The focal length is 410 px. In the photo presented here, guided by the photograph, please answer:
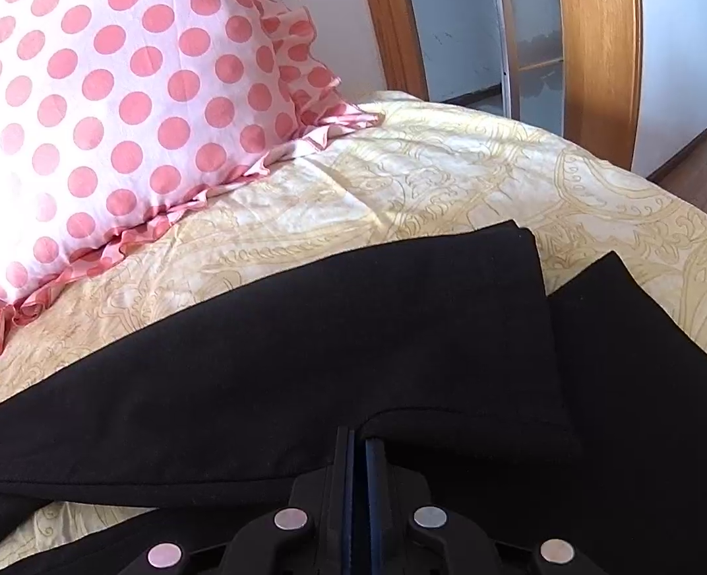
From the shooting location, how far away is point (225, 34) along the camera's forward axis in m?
0.310

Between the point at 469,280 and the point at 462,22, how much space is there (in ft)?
8.545

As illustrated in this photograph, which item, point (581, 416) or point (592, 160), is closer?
point (581, 416)

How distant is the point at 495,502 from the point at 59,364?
27.8cm

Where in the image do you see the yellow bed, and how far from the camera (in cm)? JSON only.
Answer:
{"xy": [590, 197], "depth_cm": 23.9}

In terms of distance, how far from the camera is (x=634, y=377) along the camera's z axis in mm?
132

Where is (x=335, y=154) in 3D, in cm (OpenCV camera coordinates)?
(-1.6, -11.9, 35.1)

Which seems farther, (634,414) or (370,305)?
(370,305)

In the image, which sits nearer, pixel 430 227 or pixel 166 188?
pixel 430 227

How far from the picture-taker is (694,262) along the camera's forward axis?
181 millimetres

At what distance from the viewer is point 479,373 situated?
0.136 metres

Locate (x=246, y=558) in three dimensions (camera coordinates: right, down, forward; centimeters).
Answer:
(-1.9, 4.5, 5.6)

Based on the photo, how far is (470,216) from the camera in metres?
0.240

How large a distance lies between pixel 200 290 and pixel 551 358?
20.0cm

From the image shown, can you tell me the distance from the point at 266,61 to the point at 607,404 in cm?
39.0

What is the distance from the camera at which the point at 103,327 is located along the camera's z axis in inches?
9.59

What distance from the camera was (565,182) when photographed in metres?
0.254

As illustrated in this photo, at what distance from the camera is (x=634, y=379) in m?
0.131
